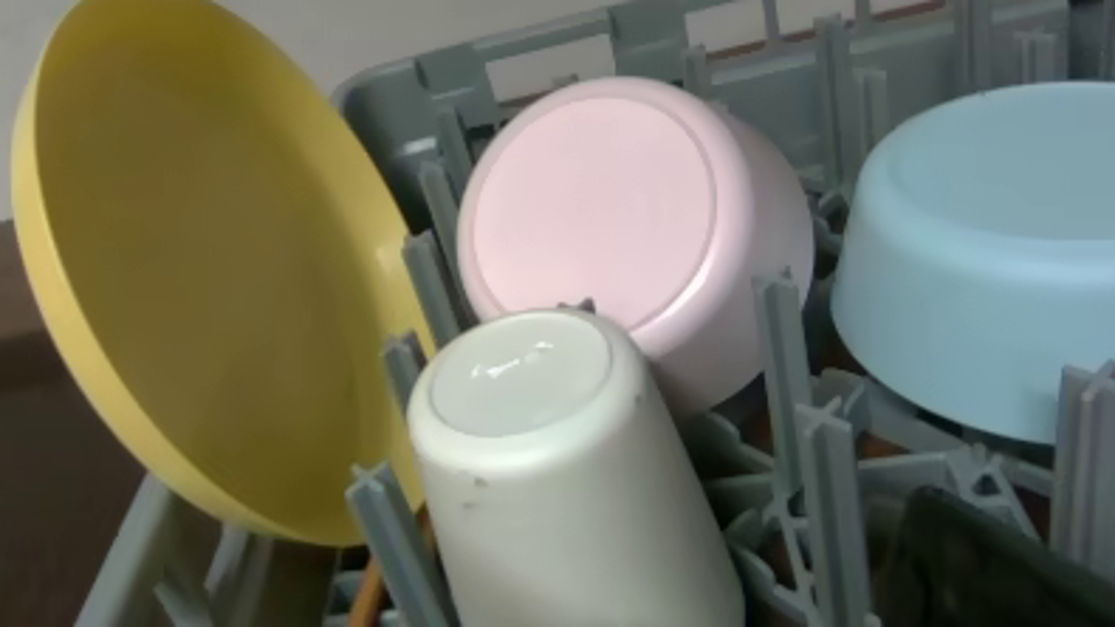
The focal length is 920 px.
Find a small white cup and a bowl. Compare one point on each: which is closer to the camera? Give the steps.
Small white cup: pixel (568, 509), depth ≈ 19.3 cm
Bowl: pixel (1085, 230), depth ≈ 21.6 cm
Comparison: 19.3 < 21.6
Answer: small white cup
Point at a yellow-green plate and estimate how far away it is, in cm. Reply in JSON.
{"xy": [204, 213], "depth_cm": 29.3}
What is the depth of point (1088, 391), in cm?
18.1
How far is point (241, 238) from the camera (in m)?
0.306
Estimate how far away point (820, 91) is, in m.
0.416
